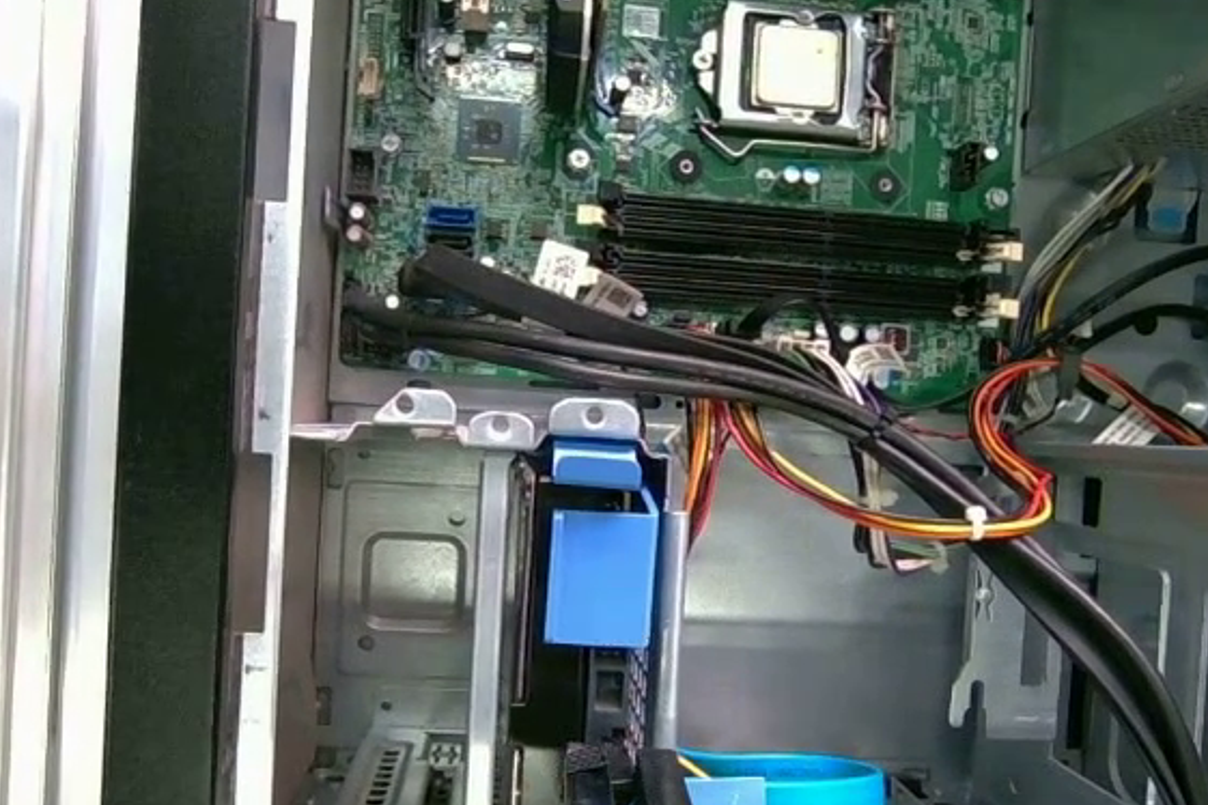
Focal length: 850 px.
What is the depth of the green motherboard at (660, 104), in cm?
31.3
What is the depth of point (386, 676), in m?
0.313
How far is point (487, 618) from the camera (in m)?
0.166
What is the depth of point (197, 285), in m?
0.141
